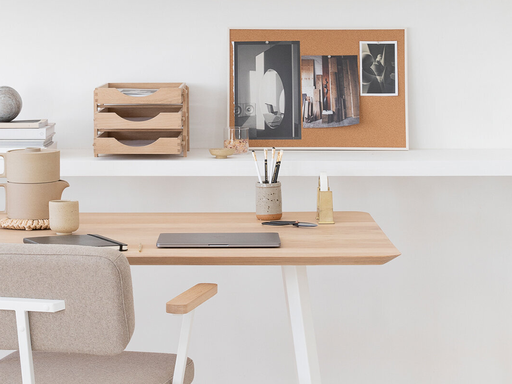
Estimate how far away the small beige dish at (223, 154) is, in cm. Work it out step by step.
Opposite edges: (210, 153), (234, 152)
True size parallel to the image plane ≈ 7.7 cm
Size in pixels = √((234 − 210)² + (153 − 152)²) = 24 px
Focal length ≈ 850 px
Depth = focal length × true size ÷ size in pixels = 850 × 7.7 ÷ 24 = 272.7 cm
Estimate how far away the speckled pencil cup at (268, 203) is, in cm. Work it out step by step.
Opposite edges: (268, 183), (268, 220)
True size parallel to the image plane ≈ 10.5 cm
Size in pixels = 220 − 183 = 37 px
Depth = focal length × true size ÷ size in pixels = 850 × 10.5 ÷ 37 = 241.2 cm
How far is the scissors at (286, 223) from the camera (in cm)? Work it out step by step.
Opposite edges: (262, 222), (317, 225)
True size parallel to the image plane ≈ 15.3 cm
Size in pixels = √((317 − 262)² + (225 − 222)²) = 55 px
Depth = focal length × true size ÷ size in pixels = 850 × 15.3 ÷ 55 = 236.5 cm
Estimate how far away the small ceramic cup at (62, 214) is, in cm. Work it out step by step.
Opposite edges: (63, 199), (63, 234)
True size parallel to the image plane ≈ 9.0 cm
Size in pixels = 234 − 199 = 35 px
Depth = focal length × true size ÷ size in pixels = 850 × 9.0 ÷ 35 = 218.6 cm
